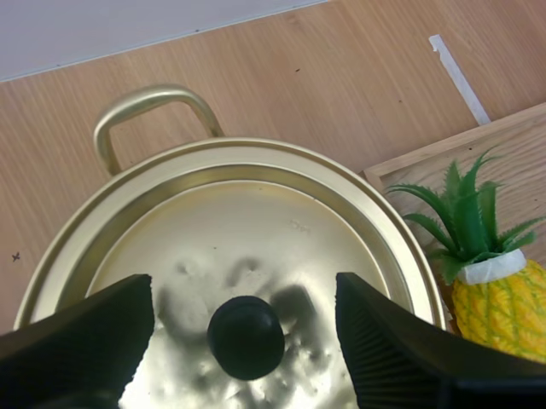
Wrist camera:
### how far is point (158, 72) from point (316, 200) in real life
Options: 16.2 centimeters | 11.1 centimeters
16.2 centimeters

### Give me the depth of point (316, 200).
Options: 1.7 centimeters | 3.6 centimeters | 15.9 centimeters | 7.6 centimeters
15.9 centimeters

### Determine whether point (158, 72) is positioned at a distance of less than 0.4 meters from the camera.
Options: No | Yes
Yes

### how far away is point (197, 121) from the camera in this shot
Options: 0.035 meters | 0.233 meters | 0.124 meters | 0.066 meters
0.233 meters

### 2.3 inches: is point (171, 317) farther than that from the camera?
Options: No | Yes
Yes

